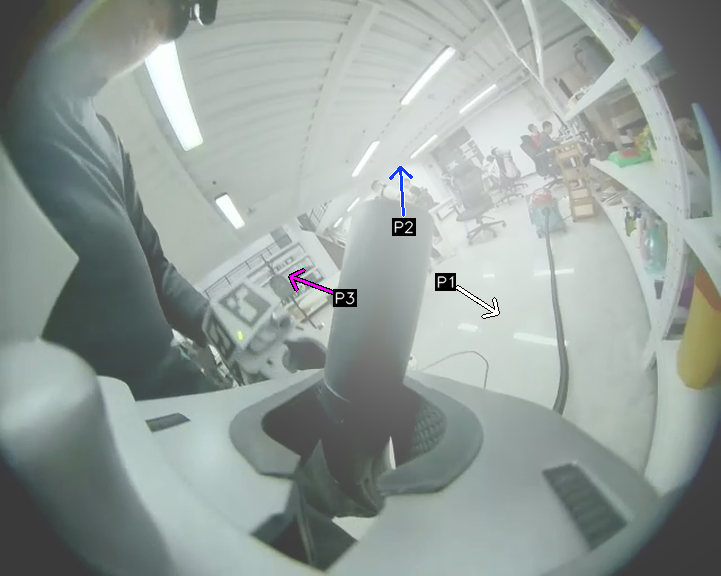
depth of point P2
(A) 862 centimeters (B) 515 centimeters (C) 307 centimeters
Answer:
B
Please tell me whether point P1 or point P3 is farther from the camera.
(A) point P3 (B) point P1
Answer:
A
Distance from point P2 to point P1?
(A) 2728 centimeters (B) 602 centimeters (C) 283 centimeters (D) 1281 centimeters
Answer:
B
